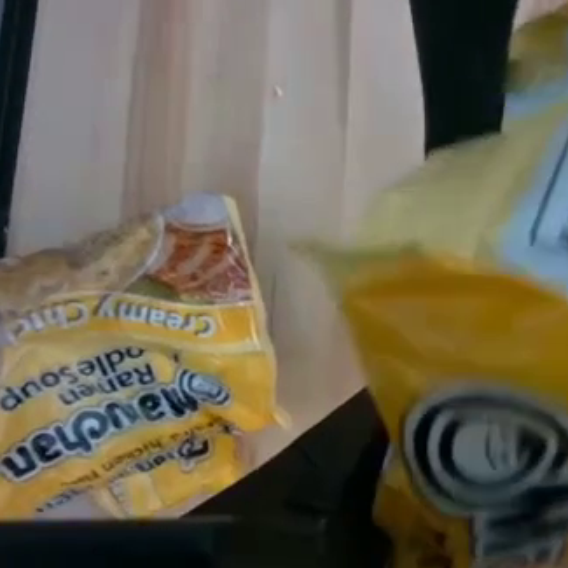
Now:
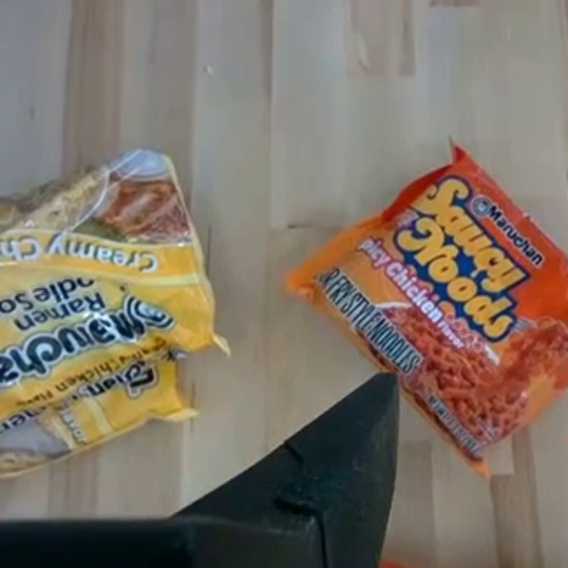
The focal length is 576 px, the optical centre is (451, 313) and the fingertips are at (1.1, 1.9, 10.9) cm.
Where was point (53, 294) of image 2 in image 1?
[99, 367]
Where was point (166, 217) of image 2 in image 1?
[226, 273]
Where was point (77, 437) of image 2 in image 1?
[126, 511]
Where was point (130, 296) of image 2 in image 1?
[183, 368]
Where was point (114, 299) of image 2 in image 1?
[166, 371]
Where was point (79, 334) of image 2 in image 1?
[127, 410]
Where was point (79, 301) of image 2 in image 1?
[128, 374]
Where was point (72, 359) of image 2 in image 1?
[120, 436]
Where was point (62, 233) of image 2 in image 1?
[111, 294]
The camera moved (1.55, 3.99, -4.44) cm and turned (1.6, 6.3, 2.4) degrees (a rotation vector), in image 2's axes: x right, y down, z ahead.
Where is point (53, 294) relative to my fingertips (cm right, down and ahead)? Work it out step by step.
In image 1: (99, 367)
Lens distortion: small
Corrected for the turn = (99, 367) rotated by (-1.6, -6.3, -2.4) degrees = (7, 406)
Disparity in y = 406 − 294 = 112 px
Pixels from centre = 406 − 313 = 93 px
Depth = (focal length × move down − pixels from centre × move ahead) / disparity = (576 × 3.99 − 93 × (-4.44)) / 112 = (2298.24 − (-412.92)) / 112 = 2711.16 / 112 = 24.2 cm
Right of the camera ≈ -17.0 cm
Down from the camera ≈ -0.8 cm
Offset = (right, down, depth) − fingertips = (-17.0, -0.8, 24.2) − (1.1, 1.9, 10.9) = (-18.1, -2.7, 13.3) cm
Between the fingers? no
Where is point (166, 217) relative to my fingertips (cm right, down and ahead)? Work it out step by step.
In image 1: (226, 273)
Lens distortion: small
Corrected for the turn = (226, 273) rotated by (-1.6, -6.3, -2.4) degrees = (149, 299)
Disparity in y = 299 − 217 = 82 px
Pixels from centre = 299 − 313 = -14 px
Depth = (focal length × move down − pixels from centre × move ahead) / disparity = (576 × 3.99 − (-14) × (-4.44)) / 82 = (2298.24 − 62.16) / 82 = 2236.08 / 82 = 27.3 cm
Right of the camera = (x − centre x) × depth / focal length = (166 − 451) × 27.3 / 576 = -13.5 cm
Down from the camera = (y − centre y) × depth / focal length = (217 − 313) × 27.3 / 576 = -4.6 cm
Offset = (right, down, depth) − fingertips = (-13.5, -4.6, 27.3) − (1.1, 1.9, 10.9) = (-14.6, -6.5, 16.4) cm
Between the fingers? no
